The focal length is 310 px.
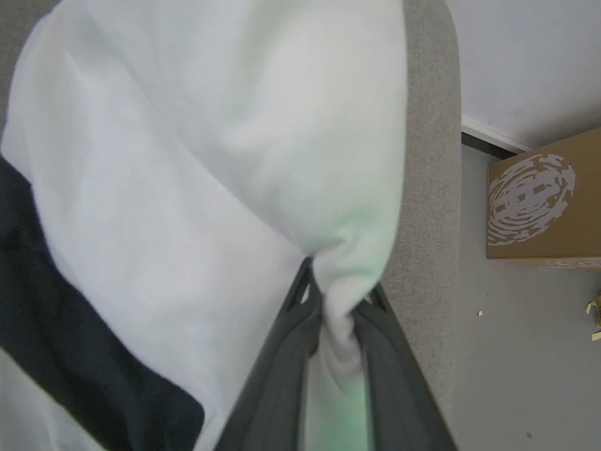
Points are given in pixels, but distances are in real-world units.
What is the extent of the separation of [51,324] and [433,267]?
0.692ft

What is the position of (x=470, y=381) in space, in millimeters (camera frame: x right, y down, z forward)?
(380, 352, 650)

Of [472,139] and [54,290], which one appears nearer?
[54,290]

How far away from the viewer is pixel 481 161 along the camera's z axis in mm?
730

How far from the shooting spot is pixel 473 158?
72.2cm

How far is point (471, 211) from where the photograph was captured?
2.274 feet

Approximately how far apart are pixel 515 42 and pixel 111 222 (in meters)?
0.57

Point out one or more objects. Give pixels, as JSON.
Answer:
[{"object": "garment", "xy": [201, 156]}]

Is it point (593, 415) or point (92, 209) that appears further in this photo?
point (593, 415)

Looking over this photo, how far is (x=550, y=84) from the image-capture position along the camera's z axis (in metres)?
0.49

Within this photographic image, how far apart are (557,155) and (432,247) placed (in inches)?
23.27

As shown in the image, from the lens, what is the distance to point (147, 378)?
129 mm

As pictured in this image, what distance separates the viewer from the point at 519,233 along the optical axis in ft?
2.07

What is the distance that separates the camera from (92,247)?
11.8 cm

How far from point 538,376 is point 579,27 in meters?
0.78

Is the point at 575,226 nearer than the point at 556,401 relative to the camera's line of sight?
Yes

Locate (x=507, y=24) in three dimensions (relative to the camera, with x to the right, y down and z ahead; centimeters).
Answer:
(29.3, -28.7, 39.6)

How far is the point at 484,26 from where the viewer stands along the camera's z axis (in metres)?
0.41
